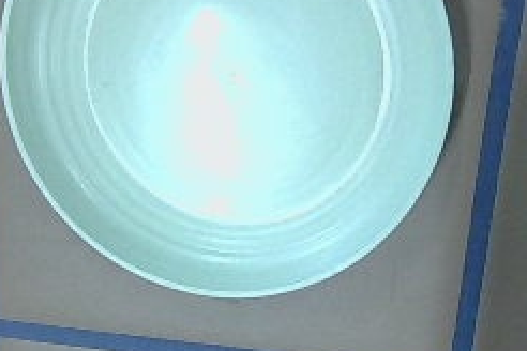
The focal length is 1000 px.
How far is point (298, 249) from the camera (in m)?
0.46
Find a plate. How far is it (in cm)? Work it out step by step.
Pixel: (228, 52)
Endpoints: (1, 64), (453, 64)
Span in pixels = 453 − 1 = 452 px
Physical span ≈ 19.6 cm
Distance = focal length × physical span / span in pixels = 1000 × 19.6 / 452 = 43.4 cm
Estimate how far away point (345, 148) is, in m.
0.45
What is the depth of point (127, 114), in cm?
45.3
